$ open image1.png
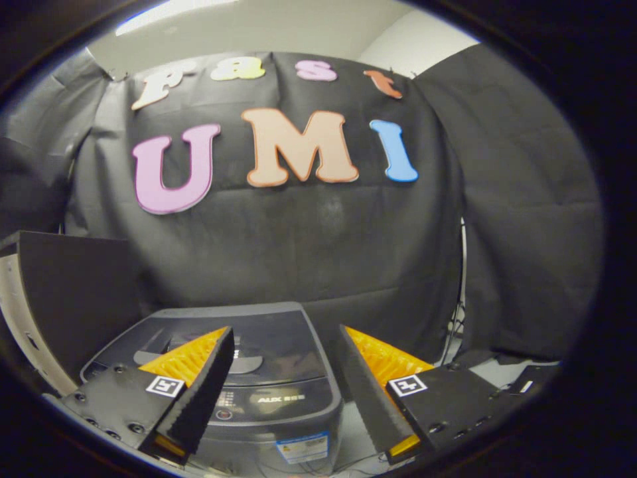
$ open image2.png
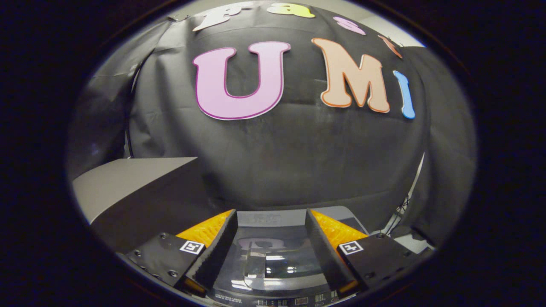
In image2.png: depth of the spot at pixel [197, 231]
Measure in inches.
The spot at pixel [197, 231] is at a depth of 3.2 inches.
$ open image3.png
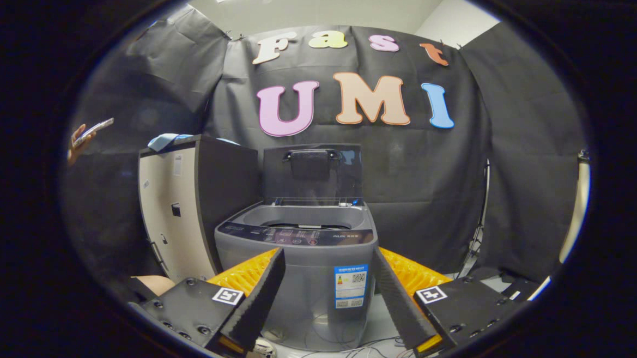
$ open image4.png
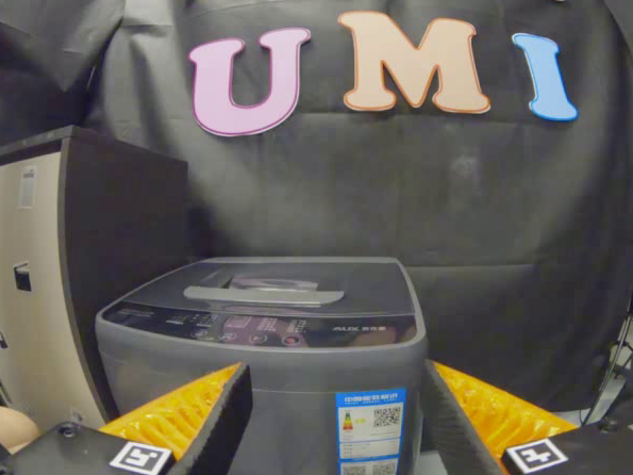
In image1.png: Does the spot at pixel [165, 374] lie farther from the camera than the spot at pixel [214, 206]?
No.
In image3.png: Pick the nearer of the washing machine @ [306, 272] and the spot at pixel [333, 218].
The washing machine @ [306, 272] and the spot at pixel [333, 218] differ in depth, and the closer of them is the washing machine @ [306, 272].
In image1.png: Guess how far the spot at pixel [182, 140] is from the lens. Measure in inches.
The scene depth at the spot at pixel [182, 140] is 18.0 inches.
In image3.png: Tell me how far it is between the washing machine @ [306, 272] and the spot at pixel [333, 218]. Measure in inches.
The spot at pixel [333, 218] lies at a distance from the washing machine @ [306, 272] of about 13.5 inches.
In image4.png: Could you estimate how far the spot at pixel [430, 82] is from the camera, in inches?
In camera coordinates, the spot at pixel [430, 82] has a depth of 27.2 inches.
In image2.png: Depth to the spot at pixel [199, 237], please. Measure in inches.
The depth of the spot at pixel [199, 237] is 2.9 inches.
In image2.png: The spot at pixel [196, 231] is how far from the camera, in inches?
Measured from the camera, the spot at pixel [196, 231] is 3.2 inches away.
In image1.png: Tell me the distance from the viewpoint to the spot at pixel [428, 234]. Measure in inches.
The picture puts the spot at pixel [428, 234] at a depth of 22.7 inches.
